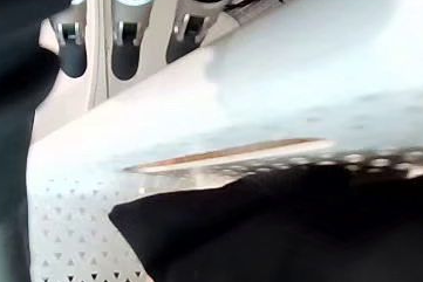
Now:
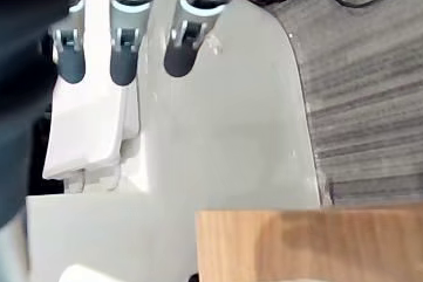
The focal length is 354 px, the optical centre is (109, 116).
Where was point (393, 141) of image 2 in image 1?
hidden
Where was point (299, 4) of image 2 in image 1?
[256, 8]
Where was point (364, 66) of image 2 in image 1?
hidden
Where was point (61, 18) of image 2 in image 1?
on the gripper
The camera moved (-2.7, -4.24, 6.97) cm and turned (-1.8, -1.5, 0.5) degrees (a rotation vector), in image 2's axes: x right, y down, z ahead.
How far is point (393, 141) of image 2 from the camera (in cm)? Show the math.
In image 1: hidden, so can't triangulate
Estimated depth ≈ 50.5 cm
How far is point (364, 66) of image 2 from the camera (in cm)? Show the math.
In image 1: hidden, so can't triangulate
Estimated depth ≈ 54.4 cm
